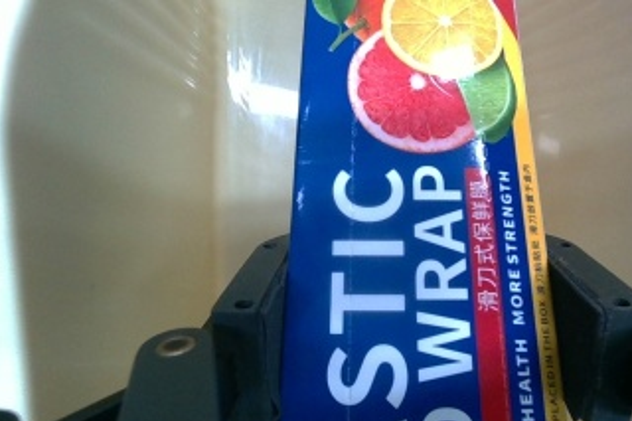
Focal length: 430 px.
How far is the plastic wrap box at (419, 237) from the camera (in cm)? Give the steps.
Real size ~ 5.0 cm
Opposite edges: (291, 237), (544, 237)
Apparent size = 544 - 291 = 253 px
Depth = focal length * real size / apparent size = 430 * 5.0 / 253 = 8.5 cm
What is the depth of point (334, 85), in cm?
9.2
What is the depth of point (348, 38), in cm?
9.5
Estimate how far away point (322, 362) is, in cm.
7.8
